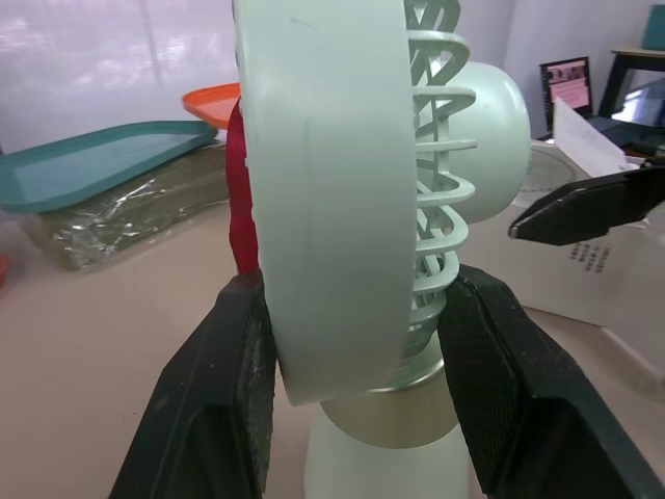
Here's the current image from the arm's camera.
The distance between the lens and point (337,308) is 6.9 centimetres.
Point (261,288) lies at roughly 7.7 centimetres from the camera.
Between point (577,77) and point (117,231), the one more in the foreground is point (117,231).
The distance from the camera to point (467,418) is 7.5 centimetres.
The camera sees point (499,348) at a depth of 6.3 centimetres.
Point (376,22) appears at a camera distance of 6.0 centimetres.
